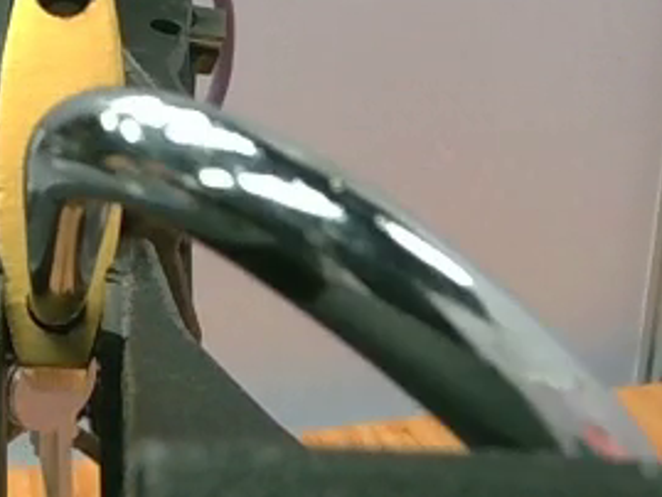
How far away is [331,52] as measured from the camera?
833 mm

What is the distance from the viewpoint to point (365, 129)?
86.8cm

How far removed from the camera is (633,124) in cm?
95.1

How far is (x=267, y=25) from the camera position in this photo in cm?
80.7

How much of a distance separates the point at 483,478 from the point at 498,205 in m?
0.910

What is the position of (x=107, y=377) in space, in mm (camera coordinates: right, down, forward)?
(-20, 11, 93)

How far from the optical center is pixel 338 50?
834 mm

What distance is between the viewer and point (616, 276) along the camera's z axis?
1.004 m

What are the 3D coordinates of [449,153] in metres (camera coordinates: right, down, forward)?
(0.092, -0.080, 0.901)

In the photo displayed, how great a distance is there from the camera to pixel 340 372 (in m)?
0.936

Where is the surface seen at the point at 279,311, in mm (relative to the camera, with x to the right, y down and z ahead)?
(-46, 51, 898)

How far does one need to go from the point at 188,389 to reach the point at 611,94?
2.908ft

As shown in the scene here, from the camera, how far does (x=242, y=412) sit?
8.8 cm

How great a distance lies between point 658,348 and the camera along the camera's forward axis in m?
1.036
